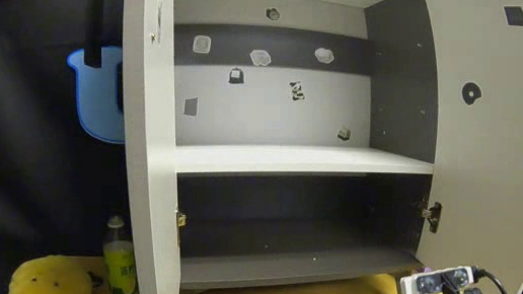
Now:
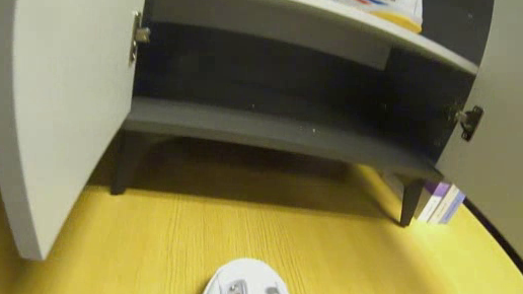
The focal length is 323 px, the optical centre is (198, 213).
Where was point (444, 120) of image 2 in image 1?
[415, 216]
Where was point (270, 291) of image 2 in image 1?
out of view
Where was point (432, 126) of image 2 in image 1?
[406, 224]
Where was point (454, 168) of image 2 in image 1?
[429, 256]
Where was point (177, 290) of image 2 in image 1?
out of view
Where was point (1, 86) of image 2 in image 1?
out of view
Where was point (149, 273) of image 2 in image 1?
out of view
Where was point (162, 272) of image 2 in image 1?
out of view
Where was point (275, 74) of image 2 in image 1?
[277, 206]
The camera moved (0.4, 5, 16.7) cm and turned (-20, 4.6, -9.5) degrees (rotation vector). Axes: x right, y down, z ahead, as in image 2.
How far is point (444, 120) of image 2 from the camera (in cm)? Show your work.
In image 1: (415, 216)
Lens distortion: too large to triangulate
Estimated depth ≈ 36.3 cm
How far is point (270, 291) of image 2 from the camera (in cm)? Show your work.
In image 1: out of view, so can't triangulate
Estimated depth ≈ 25.9 cm
